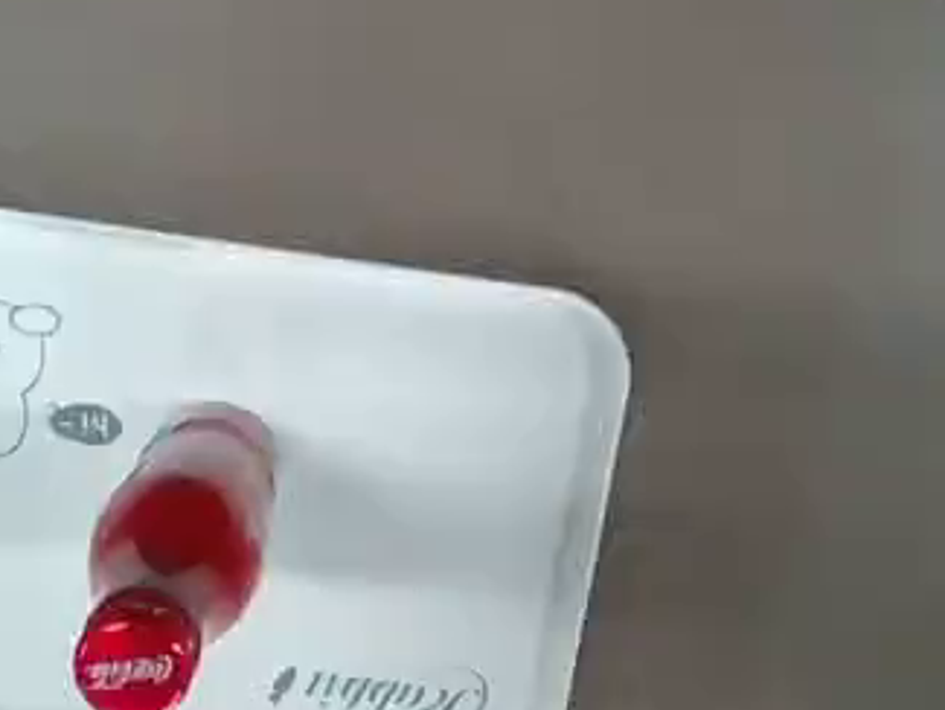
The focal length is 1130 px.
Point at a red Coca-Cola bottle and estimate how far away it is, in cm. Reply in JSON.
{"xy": [175, 568], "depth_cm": 29.2}
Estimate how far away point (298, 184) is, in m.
0.426
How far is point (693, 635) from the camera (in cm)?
45.5
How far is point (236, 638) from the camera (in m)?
0.453
